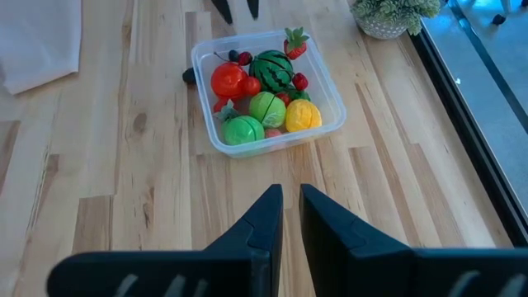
The distance between the lens and the strawberry at (x=295, y=40) is 39 centimetres.
From the image, the width of the striped dark green melon at (x=270, y=63) is estimated at 5 centimetres.
